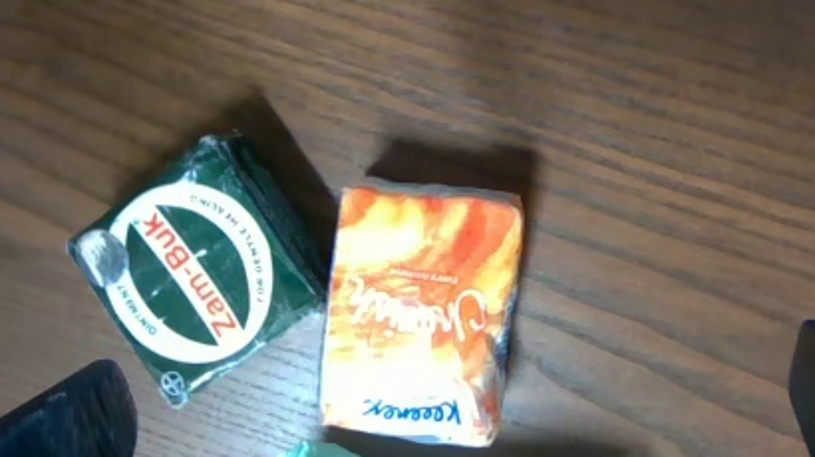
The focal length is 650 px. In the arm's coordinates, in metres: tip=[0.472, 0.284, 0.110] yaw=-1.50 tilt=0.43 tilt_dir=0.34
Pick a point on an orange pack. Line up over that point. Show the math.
Orange pack: at (428, 253)
Where the gripper would land: (480, 283)
Offset right in the image ≈ -0.014 m
Offset up in the image ≈ 0.008 m
Image right, in the arm's axes = (cos(yaw), sin(yaw)) = (cos(-1.50), sin(-1.50)) = (0.071, -0.997)
Image up, in the arm's axes = (-sin(yaw), cos(yaw)) = (0.997, 0.071)
Move = offset right * image right + offset up * image up = -0.014 * (0.071, -0.997) + 0.008 * (0.997, 0.071) = (0.007, 0.015) m
New position = tip + move = (0.472, 0.284) + (0.007, 0.015) = (0.479, 0.299) m
Distance to move = sqrt(0.007^2 + 0.015^2) = 0.017 m
Lined up before the move (within 0.02 m)? 0.017 < 0.02, so yes
